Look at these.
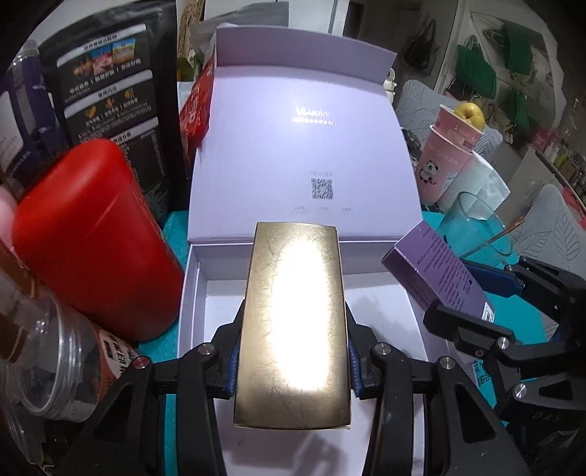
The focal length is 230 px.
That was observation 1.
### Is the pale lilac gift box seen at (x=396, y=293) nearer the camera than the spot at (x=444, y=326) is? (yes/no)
no

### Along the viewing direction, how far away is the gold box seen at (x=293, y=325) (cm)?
8.7 centimetres

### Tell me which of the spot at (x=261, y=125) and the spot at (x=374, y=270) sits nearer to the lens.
the spot at (x=261, y=125)

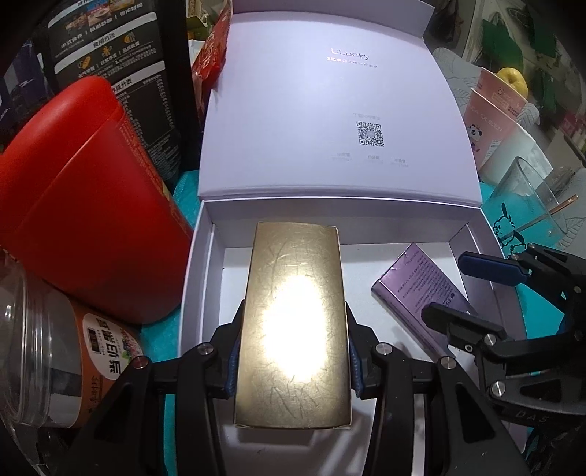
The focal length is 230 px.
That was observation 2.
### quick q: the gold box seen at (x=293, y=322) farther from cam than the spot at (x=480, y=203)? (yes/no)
no

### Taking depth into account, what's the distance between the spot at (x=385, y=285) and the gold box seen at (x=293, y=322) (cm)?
8.8 centimetres

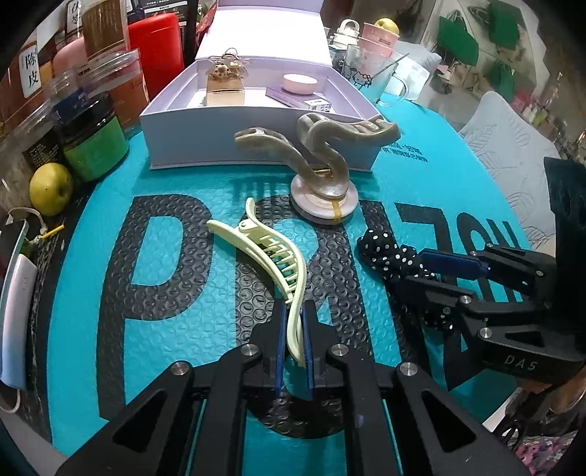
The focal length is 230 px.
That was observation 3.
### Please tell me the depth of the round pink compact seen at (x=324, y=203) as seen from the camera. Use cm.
16.5 centimetres

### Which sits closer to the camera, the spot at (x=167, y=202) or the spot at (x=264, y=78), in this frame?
the spot at (x=167, y=202)

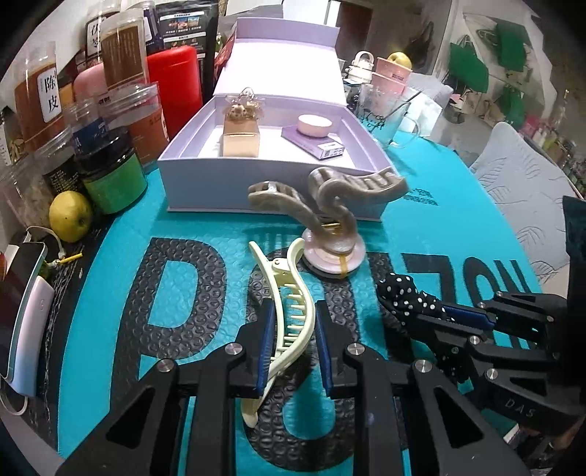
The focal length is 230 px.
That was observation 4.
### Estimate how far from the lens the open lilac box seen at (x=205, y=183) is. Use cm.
18.0 centimetres

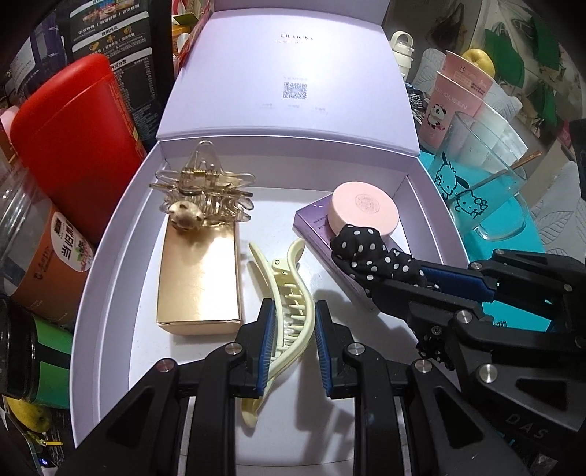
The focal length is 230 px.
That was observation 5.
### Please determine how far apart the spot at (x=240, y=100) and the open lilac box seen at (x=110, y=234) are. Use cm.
13.6 centimetres

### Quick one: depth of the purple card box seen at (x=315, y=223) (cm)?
16.1 centimetres

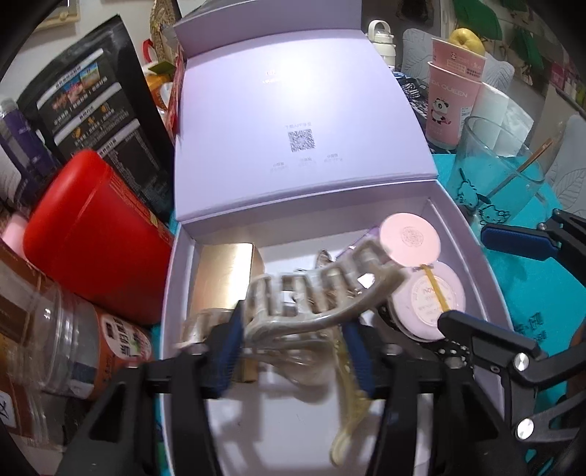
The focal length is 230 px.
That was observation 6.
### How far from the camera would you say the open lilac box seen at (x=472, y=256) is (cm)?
12.6 centimetres

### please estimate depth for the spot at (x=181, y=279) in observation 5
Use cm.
10.6 centimetres

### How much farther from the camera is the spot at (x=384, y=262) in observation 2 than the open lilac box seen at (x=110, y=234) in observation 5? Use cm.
7.1 centimetres

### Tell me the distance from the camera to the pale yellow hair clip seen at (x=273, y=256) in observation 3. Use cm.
14.0 centimetres

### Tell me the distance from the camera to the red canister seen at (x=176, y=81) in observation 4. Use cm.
21.7 centimetres

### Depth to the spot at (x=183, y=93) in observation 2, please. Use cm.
14.3 centimetres

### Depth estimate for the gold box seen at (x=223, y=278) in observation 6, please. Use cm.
15.3 centimetres

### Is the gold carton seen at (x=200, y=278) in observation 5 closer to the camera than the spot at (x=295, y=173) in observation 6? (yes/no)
yes

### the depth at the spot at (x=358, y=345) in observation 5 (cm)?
7.8 centimetres

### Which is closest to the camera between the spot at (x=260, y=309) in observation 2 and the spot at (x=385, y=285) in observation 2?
the spot at (x=260, y=309) in observation 2

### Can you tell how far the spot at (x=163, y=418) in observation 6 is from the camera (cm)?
8.8 centimetres

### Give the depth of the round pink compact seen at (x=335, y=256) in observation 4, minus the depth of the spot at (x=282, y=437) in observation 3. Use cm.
8.8 centimetres

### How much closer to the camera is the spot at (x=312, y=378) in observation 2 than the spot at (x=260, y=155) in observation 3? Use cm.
11.1 centimetres

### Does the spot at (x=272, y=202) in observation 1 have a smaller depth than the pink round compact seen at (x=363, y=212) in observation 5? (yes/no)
no

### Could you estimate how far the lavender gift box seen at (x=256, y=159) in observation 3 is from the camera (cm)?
18.9 centimetres

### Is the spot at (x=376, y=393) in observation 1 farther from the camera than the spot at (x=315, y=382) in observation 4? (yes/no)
no

